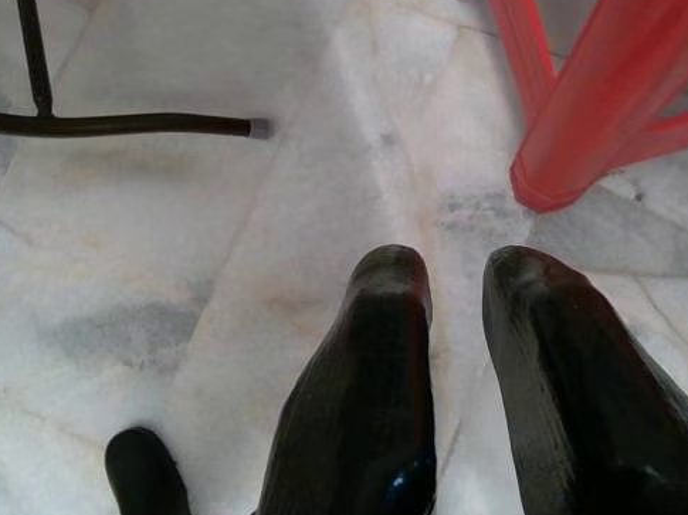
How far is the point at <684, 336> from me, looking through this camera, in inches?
25.0 in.
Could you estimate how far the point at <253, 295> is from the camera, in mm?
694 mm.
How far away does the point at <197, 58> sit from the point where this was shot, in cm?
75.5 cm.
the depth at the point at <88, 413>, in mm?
699 mm.
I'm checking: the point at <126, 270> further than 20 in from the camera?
Yes.
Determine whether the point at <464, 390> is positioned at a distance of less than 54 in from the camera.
Yes.
